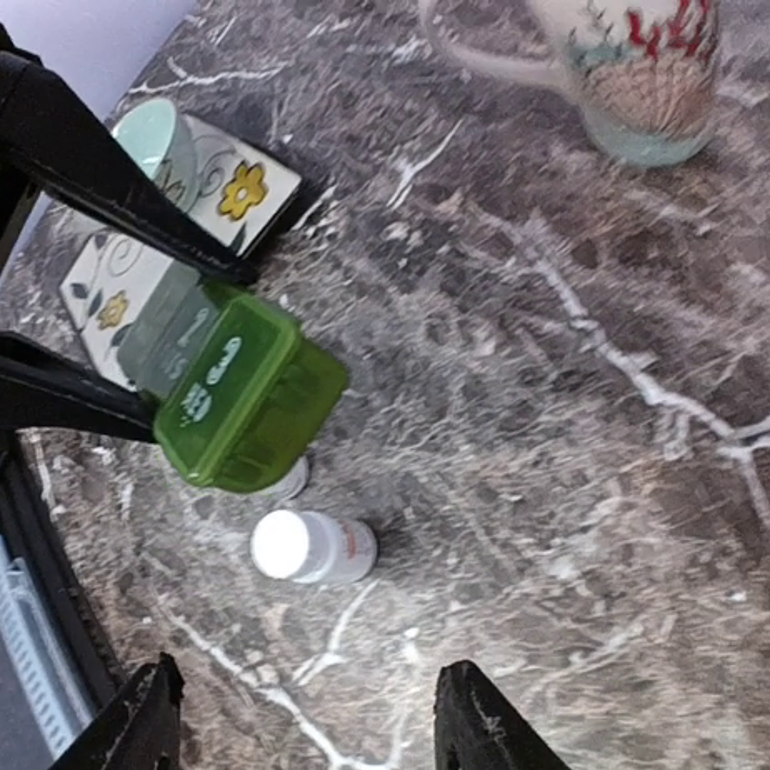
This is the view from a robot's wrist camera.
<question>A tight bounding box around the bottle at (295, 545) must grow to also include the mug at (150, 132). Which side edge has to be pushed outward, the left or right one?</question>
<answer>left</answer>
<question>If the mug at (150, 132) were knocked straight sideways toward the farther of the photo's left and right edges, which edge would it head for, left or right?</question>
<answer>right</answer>
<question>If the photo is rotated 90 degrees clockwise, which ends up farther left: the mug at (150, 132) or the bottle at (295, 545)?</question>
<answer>the bottle</answer>
